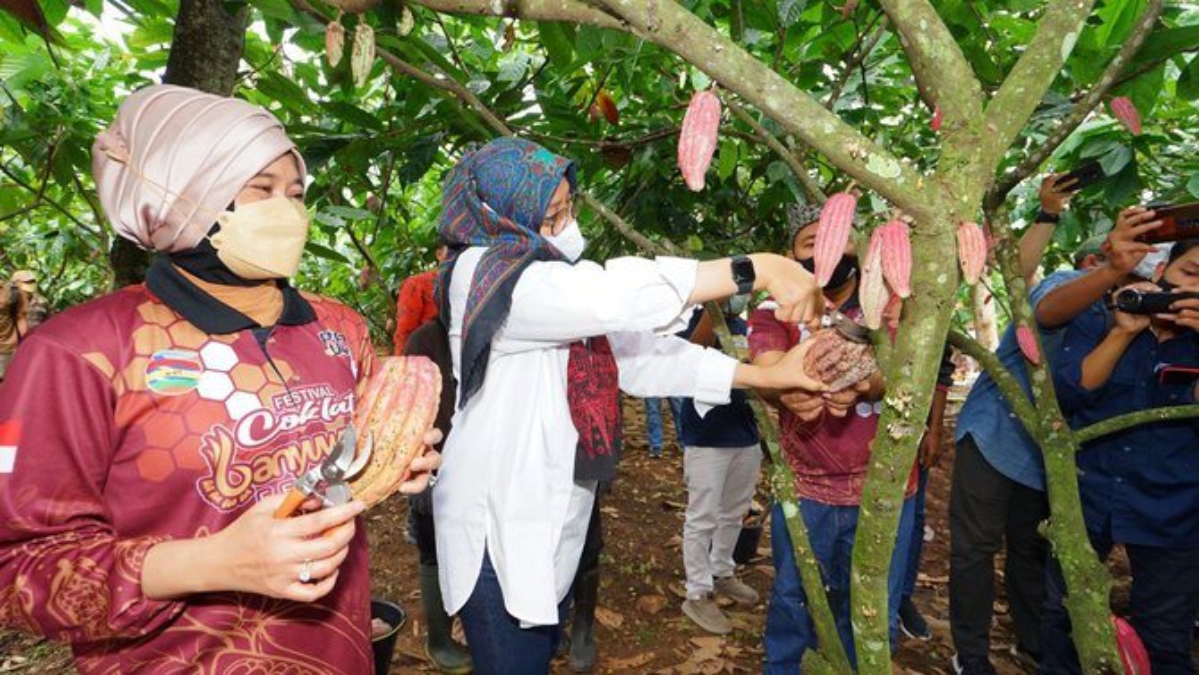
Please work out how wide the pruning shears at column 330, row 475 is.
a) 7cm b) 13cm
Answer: a) 7cm
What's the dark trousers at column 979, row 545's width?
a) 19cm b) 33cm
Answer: b) 33cm
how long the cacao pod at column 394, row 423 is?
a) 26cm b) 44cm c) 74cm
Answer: a) 26cm
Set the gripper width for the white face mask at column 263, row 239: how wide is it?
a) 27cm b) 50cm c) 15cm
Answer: c) 15cm
